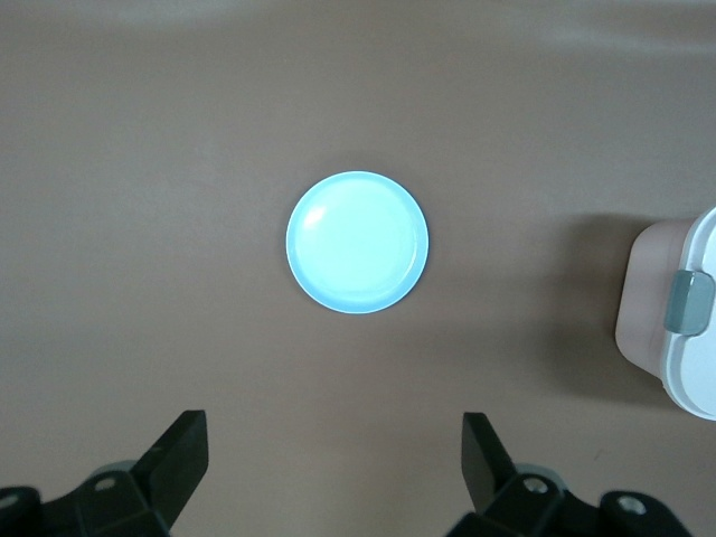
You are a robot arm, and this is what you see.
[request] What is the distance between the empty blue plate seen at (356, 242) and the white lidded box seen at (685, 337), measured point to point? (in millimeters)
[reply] About 382 millimeters apart.
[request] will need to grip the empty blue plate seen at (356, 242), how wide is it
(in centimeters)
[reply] Just about 18.9 centimeters.
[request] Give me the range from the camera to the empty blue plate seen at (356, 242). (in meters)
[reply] 0.580 meters from the camera.
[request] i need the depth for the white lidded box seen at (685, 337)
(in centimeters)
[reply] It's roughly 44.0 centimeters from the lens.
